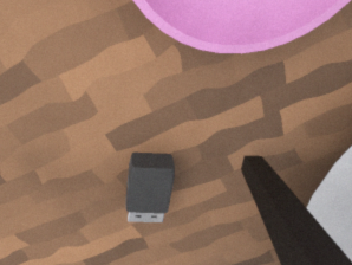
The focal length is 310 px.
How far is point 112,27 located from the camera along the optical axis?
0.373ft

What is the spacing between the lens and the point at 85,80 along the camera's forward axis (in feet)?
0.411

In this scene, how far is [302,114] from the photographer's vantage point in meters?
0.154

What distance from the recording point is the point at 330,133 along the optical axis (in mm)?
164

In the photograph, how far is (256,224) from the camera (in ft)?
0.652

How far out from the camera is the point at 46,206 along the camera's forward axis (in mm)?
167

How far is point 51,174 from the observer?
0.154 meters

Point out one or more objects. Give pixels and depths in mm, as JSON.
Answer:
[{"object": "plug", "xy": [149, 186], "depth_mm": 152}]
